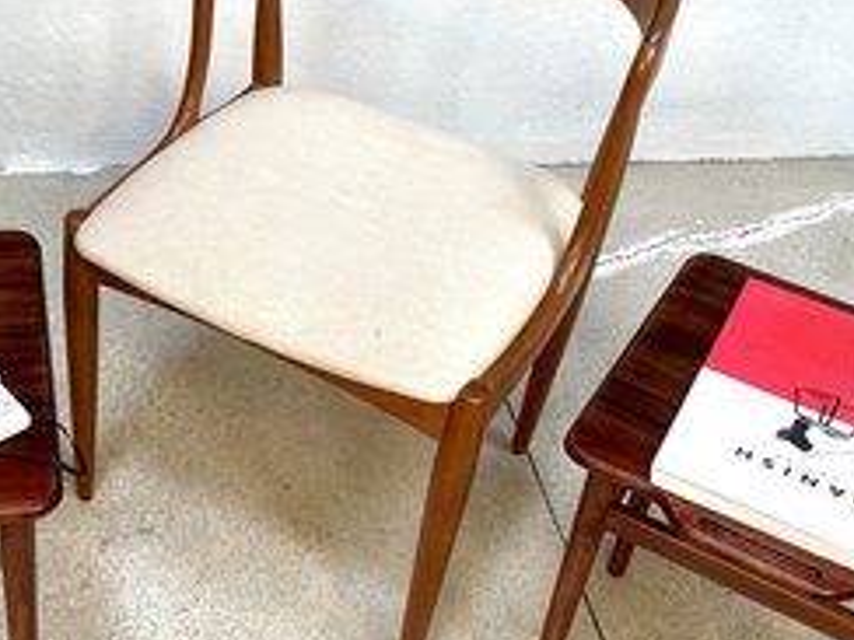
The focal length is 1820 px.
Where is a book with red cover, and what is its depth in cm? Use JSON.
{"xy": [831, 435], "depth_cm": 145.6}
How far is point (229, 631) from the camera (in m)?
1.776
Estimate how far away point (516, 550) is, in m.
1.865
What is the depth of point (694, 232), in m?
2.305
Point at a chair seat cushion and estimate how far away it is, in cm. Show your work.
Position in the image: (341, 239)
Edges: (99, 204), (551, 271)
Apparent size = √((551 - 99)² + (271 - 204)²) = 457 px
True size ≈ 41.1 cm
Distance = focal length · true size / apparent size = 1820 · 41.1 / 457 = 163.7 cm
